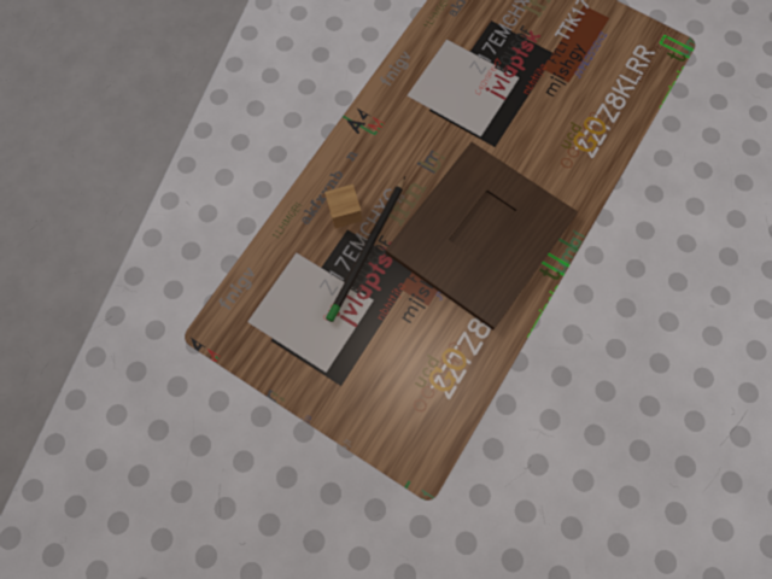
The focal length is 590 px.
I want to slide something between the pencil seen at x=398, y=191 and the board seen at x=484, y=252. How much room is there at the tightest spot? 1 centimeter
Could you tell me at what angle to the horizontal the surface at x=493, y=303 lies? 0 deg
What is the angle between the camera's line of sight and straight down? 15 deg
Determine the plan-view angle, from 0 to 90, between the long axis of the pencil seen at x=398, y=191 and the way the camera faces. 26 deg
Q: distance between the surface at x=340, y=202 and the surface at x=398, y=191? 5 centimeters
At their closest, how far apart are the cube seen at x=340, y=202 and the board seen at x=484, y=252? 3 centimeters
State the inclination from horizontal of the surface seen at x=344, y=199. 0 deg
